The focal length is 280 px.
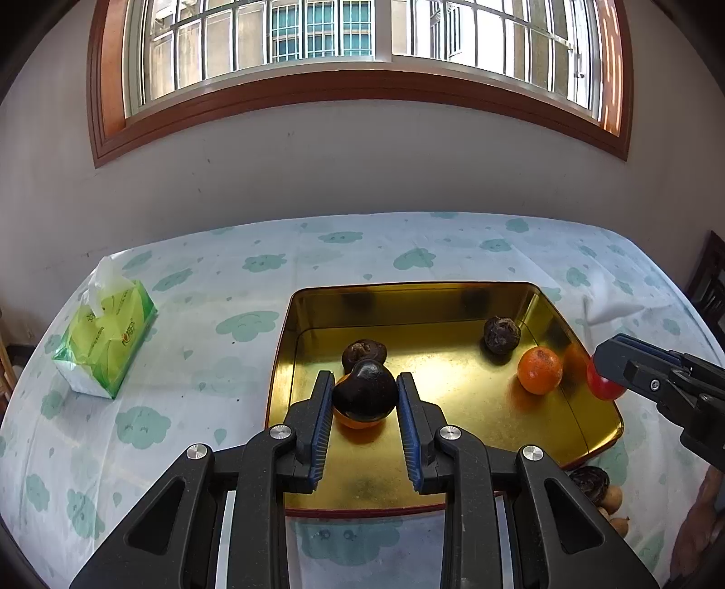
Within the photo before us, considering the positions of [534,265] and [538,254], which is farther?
[538,254]

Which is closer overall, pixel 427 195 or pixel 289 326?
pixel 289 326

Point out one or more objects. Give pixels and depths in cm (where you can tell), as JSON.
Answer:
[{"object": "tin", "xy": [281, 357], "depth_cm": 18.6}, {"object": "smooth dark fruit", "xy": [364, 395], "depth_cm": 10.5}, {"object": "wrinkled dark fruit", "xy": [500, 334], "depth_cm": 22.8}, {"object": "orange", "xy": [540, 369], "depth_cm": 18.6}, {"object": "green tissue pack", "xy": [106, 338]}, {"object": "window", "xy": [362, 41]}]

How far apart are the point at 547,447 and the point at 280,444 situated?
20.0 cm

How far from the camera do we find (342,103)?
449 millimetres

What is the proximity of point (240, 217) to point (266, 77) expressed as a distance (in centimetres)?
32.9

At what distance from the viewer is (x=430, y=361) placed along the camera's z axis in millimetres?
235

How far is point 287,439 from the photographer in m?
0.07

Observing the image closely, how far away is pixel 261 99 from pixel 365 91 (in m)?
0.21

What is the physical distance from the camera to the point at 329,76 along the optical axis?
40.0cm

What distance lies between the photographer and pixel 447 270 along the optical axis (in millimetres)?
348

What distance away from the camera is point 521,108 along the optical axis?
439mm

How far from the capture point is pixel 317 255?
37.8cm

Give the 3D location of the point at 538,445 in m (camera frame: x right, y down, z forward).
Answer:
(0.134, 0.107, 0.164)

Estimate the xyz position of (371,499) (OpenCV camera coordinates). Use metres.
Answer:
(0.005, 0.122, 0.146)

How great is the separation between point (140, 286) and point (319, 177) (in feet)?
1.38

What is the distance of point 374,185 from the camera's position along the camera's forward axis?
56.3cm
